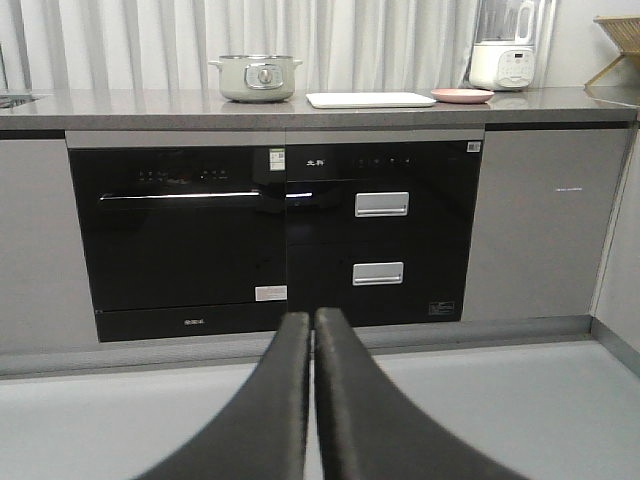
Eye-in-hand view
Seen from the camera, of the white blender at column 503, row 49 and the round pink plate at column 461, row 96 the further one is the white blender.
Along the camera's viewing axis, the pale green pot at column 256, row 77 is 1.5 metres out.
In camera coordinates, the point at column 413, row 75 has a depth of 2.0 metres.
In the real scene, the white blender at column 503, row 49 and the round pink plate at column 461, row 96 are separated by 0.4 metres, point to point.
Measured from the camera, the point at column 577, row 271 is 1.7 metres away.
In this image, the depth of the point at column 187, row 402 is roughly 1.5 metres.
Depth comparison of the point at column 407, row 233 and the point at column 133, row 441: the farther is the point at column 407, row 233.
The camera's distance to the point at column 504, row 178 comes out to 1.5 metres.
